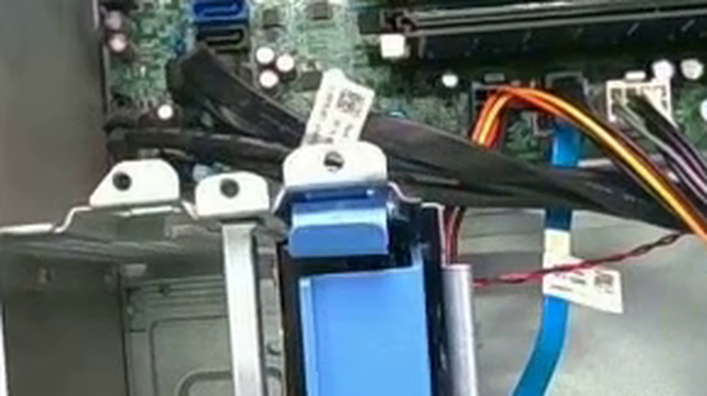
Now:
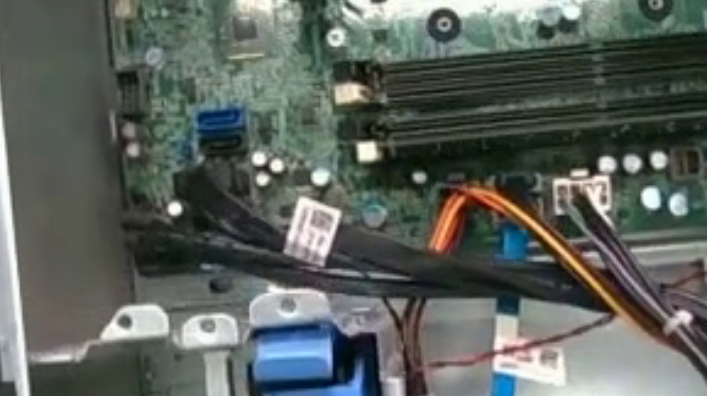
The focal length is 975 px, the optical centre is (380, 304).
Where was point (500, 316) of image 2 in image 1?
[549, 231]
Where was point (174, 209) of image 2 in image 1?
[165, 112]
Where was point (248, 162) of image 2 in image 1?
[252, 60]
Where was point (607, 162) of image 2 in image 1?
[664, 67]
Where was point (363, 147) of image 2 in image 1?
[387, 42]
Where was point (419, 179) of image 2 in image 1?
[449, 83]
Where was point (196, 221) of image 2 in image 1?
[192, 119]
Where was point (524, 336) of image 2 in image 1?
[577, 255]
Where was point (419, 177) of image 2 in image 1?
[449, 80]
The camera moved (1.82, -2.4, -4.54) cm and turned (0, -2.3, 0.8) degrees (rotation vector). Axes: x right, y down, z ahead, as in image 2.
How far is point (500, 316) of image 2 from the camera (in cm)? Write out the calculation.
In image 1: (549, 231)
Lens distortion: small
Corrected for the turn = (549, 231) rotated by (0, 2.3, -0.8) degrees = (589, 228)
Disparity in x = 589 - 500 = 89 px
Pixels from centre = 589 - 380 = 209 px
Depth = (focal length * move right - pixels from centre * move ahead) / disparity = (975 * 1.82 - 209 * (-4.54)) / 89 = (1774.5 - (-948.86)) / 89 = 2723.36 / 89 = 30.6 cm
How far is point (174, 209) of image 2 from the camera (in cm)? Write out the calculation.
In image 1: (165, 112)
Lens distortion: small
Corrected for the turn = (165, 112) rotated by (0, 2.3, -0.8) degrees = (203, 116)
Disparity in y = 116 - 209 = -93 px
Pixels from centre = 116 - 304 = -188 px
Depth = (focal length * move down - pixels from centre * move ahead) / disparity = (975 * (-2.4) - (-188) * (-4.54)) / (-93) = (-2340 - 853.52) / (-93) = -3193.52 / (-93) = 34.3 cm
